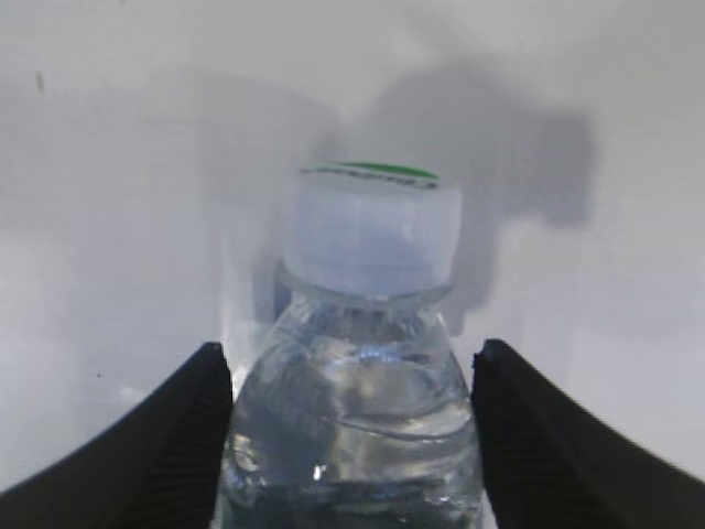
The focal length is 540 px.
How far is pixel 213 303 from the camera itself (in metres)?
0.136

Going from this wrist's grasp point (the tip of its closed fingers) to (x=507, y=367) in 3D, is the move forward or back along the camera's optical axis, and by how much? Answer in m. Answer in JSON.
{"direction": "back", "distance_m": 0.019}

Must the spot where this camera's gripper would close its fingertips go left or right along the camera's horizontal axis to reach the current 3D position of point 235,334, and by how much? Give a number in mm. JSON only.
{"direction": "left", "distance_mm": 29}

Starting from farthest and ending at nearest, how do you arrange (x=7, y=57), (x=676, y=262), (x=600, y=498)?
(x=676, y=262) > (x=7, y=57) > (x=600, y=498)

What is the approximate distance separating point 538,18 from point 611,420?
10.8 centimetres

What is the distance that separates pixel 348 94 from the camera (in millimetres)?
120

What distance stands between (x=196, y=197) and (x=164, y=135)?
0.016 meters

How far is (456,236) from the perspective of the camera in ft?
0.433

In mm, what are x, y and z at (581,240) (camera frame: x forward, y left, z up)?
(134, -56, 1)

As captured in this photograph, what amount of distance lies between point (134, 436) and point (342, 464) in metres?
0.035

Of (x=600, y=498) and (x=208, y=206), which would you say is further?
(x=208, y=206)

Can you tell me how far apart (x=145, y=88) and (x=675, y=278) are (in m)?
0.135

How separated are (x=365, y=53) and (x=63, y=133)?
0.069 metres

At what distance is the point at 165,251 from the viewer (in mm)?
131

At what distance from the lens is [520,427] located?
0.297 ft

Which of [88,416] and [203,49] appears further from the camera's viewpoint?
[88,416]

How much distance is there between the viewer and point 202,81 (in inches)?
4.66

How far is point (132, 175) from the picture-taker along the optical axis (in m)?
0.125

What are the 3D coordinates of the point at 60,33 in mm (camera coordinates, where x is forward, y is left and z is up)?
(114, 62, 44)

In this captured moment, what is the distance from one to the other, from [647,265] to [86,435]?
0.154 m

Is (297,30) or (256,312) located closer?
(297,30)

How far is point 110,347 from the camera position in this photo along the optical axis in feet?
0.456

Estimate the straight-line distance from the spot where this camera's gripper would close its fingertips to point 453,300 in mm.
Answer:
33

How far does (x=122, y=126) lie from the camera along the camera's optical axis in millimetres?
121

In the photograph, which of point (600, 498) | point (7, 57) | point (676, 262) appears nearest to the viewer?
point (600, 498)

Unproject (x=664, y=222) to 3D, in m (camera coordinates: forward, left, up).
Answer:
(0.132, -0.075, 0.005)

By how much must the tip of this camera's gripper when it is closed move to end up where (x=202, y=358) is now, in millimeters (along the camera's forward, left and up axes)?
(-15, 29, 3)
